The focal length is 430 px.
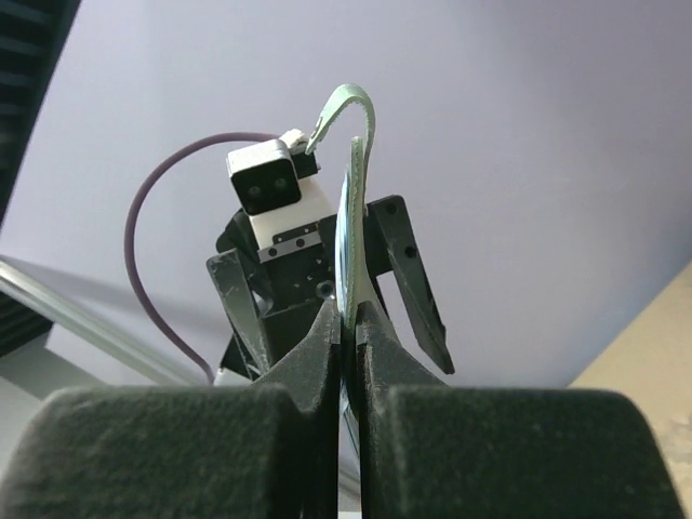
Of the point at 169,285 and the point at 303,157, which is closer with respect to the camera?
the point at 303,157

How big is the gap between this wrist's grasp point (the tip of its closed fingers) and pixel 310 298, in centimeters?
14.3

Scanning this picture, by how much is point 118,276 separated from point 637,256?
82.9 cm

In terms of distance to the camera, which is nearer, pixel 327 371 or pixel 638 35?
pixel 327 371

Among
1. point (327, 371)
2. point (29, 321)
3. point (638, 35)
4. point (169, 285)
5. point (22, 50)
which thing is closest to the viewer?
point (327, 371)

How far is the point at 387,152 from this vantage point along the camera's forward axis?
24.02 inches

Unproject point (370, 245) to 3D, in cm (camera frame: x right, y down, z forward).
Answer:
(1.2, -1.3, 29.6)

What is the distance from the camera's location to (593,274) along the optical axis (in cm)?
62.9

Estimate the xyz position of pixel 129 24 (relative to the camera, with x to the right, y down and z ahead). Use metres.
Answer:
(-0.316, -0.340, 0.591)

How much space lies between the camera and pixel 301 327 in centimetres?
26.5

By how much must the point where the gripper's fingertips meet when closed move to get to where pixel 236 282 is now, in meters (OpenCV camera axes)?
(-0.073, -0.005, 0.120)

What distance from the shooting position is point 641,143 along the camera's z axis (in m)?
0.563

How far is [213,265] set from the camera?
0.897 ft

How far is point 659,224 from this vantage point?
0.591 m

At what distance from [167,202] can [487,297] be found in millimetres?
528

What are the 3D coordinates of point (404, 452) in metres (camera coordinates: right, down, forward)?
(0.004, 0.015, 0.033)

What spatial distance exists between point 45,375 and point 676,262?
3.595 metres

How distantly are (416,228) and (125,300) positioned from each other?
0.520 m

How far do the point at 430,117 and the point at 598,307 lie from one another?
38.5 centimetres

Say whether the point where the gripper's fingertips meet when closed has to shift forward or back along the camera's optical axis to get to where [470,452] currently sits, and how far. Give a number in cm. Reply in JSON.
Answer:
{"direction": "back", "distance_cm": 11.8}

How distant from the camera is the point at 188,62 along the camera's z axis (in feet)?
1.963

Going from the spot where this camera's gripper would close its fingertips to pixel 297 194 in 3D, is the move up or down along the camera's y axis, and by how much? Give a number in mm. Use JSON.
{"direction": "up", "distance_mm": 65}

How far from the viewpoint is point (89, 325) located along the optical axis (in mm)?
744

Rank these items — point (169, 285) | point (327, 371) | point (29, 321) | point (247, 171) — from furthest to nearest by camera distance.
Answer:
point (29, 321) > point (169, 285) > point (247, 171) > point (327, 371)

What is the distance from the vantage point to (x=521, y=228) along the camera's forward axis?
0.622 metres

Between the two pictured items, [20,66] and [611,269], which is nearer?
[611,269]

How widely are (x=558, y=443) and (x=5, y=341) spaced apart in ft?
12.583
